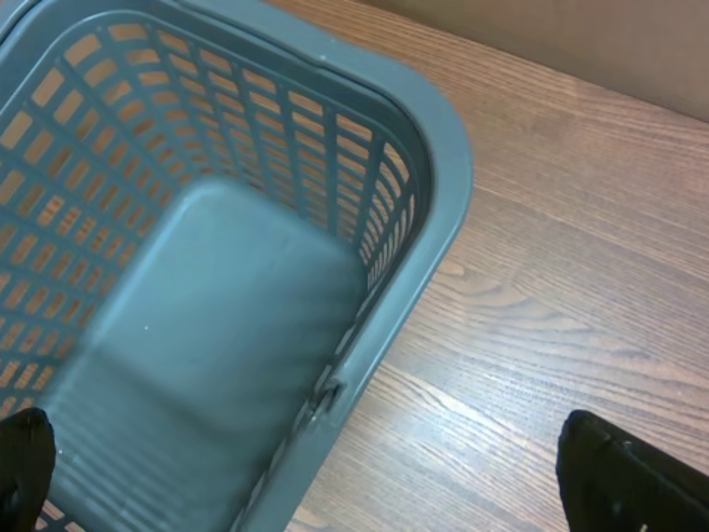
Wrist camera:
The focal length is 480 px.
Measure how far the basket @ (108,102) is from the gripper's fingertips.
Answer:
0.350 m
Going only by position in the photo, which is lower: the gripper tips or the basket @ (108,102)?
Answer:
the gripper tips
